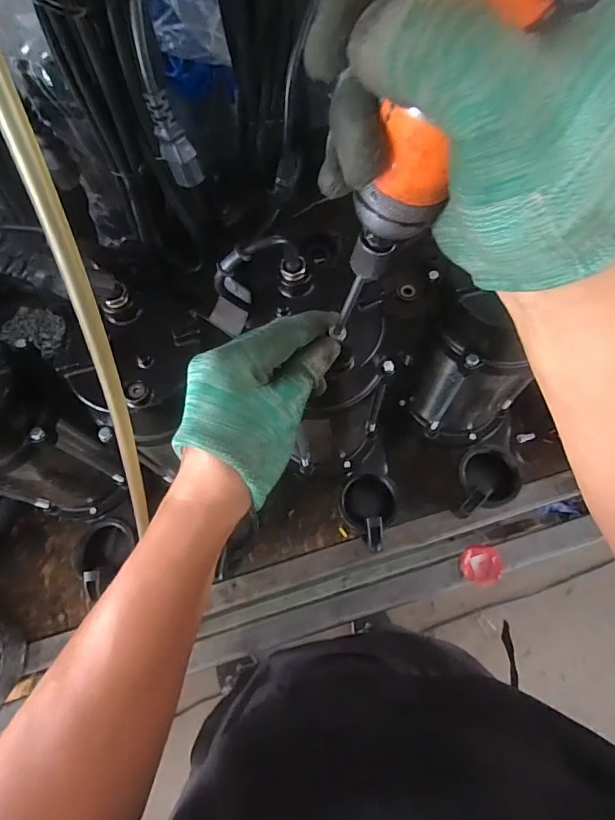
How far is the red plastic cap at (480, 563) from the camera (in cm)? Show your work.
Edge pixels: (458, 565), (503, 565)
Real size: about 6.0 cm
Size in pixels = 503 - 458 = 45 px
Focal length: about 470 px
Distance from the camera = focal length * real size / size in pixels = 470 * 6.0 / 45 = 62.7 cm
